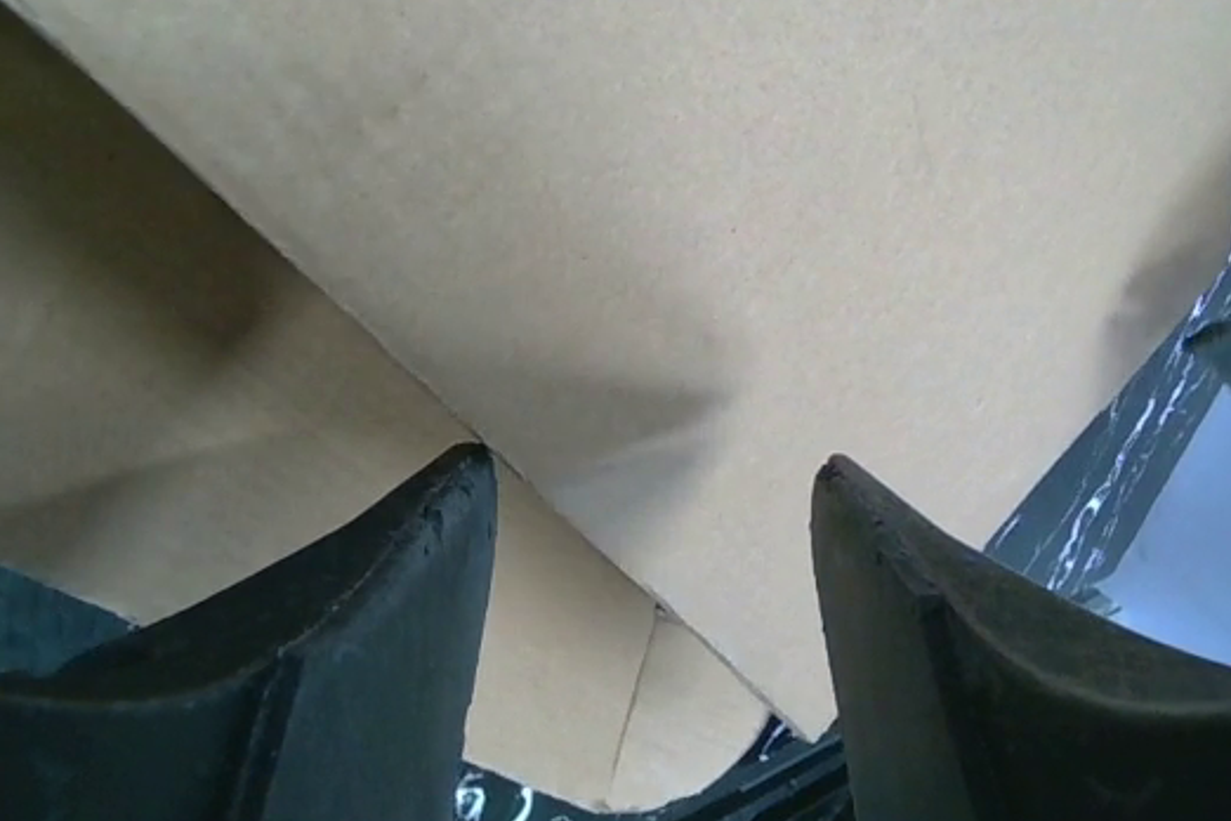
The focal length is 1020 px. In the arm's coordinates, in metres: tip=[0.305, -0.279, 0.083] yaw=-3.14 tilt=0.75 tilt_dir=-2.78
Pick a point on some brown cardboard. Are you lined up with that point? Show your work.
Brown cardboard: pixel (12, 343)
Where the gripper would land if lowered straight down: (629, 456)
Offset right in the image ≈ -0.064 m
Offset up in the image ≈ 0.020 m
Image right, in the arm's axes = (cos(yaw), sin(yaw)) = (cos(-3.14), sin(-3.14)) = (-1.000, -0.002)
Image up, in the arm's axes = (-sin(yaw), cos(yaw)) = (0.002, -1.000)
Move = offset right × image right + offset up × image up = -0.064 × (-1.000, -0.002) + 0.020 × (0.002, -1.000) = (0.064, -0.020) m
Target = tip + move = (0.305, -0.279) + (0.064, -0.020) = (0.369, -0.299) m
Length of the move = √(0.064² + (-0.020)²) = 0.067 m
Lined up (within 0.02 m)? 0.067 ≥ 0.02, so no
